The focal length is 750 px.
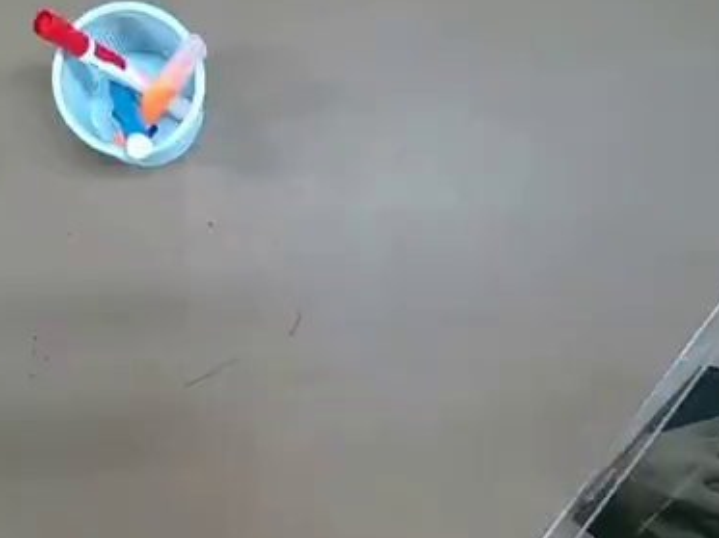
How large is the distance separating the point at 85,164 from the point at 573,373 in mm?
403

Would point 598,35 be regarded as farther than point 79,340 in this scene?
Yes

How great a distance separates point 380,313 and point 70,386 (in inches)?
9.51

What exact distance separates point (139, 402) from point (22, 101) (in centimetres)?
23.6

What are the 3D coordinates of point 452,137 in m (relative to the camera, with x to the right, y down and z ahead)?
(0.067, -0.096, 0.573)

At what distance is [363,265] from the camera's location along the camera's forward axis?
22.37 inches

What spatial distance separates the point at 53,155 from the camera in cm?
53.2

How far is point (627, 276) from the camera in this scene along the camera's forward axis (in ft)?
1.96

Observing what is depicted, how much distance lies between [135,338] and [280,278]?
0.386ft

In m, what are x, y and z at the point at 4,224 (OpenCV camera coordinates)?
(-0.261, -0.033, 0.529)

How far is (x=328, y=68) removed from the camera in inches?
21.97

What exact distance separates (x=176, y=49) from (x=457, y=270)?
25.8 centimetres

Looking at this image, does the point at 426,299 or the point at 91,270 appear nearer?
the point at 91,270

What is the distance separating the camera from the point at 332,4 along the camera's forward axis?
556 mm

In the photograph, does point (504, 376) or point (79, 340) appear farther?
point (504, 376)

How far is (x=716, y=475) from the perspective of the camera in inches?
20.67

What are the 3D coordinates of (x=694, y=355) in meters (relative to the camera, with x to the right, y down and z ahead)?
(0.262, 0.069, 0.608)

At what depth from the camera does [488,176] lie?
579 mm

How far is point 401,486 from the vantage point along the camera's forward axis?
0.58 metres

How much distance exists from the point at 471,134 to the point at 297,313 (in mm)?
186

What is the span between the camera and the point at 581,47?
1.915ft
